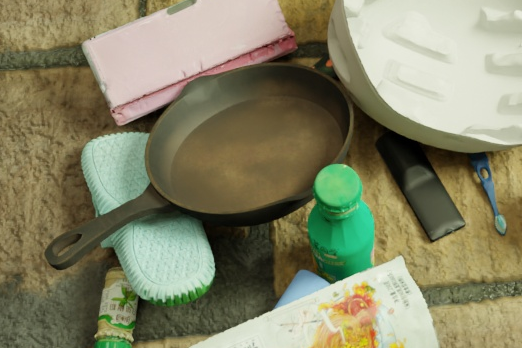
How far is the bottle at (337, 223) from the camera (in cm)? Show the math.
Opposite edges: (326, 166), (352, 274)
Real span ≈ 11.2 cm
Apparent span = √((352 - 326)² + (274 - 166)²) = 111 px
Focal length ≈ 920 px
Depth = focal length × real span / apparent span = 920 × 11.2 / 111 = 92.8 cm
